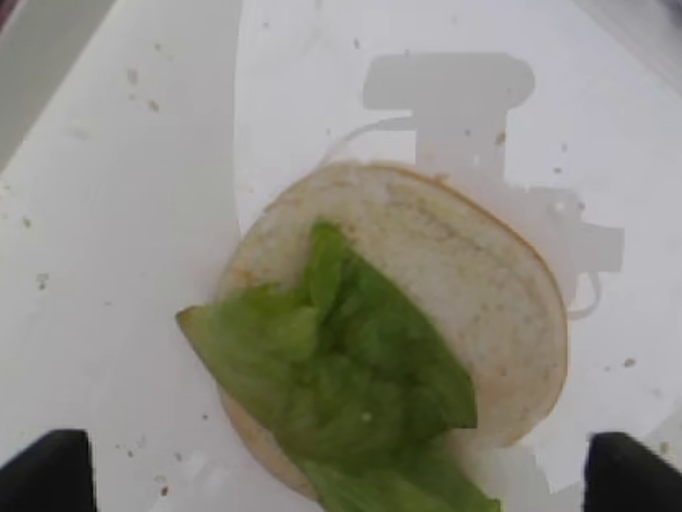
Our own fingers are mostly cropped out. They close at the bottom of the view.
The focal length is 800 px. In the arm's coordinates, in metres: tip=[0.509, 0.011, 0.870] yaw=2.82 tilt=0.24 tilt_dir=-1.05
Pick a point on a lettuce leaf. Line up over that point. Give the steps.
Lettuce leaf: pixel (334, 362)
Going straight down, the gripper lands at: (391, 347)
Error right in the image: about -0.013 m
Error up in the image: about -0.002 m
Image right, in the arm's axes = (cos(yaw), sin(yaw)) = (cos(2.82), sin(2.82)) = (-0.949, 0.316)
Image up, in the arm's axes = (-sin(yaw), cos(yaw)) = (-0.316, -0.949)
Move = error right * image right + error up * image up = -0.013 * (-0.949, 0.316) + (-0.002) * (-0.316, -0.949) = (0.013, -0.002) m
Target = tip + move = (0.509, 0.011) + (0.013, -0.002) = (0.522, 0.009) m
Length of the move = sqrt(0.013^2 + (-0.002)^2) = 0.013 m
Lined up before moving (within 0.02 m)? 0.013 < 0.02, so yes
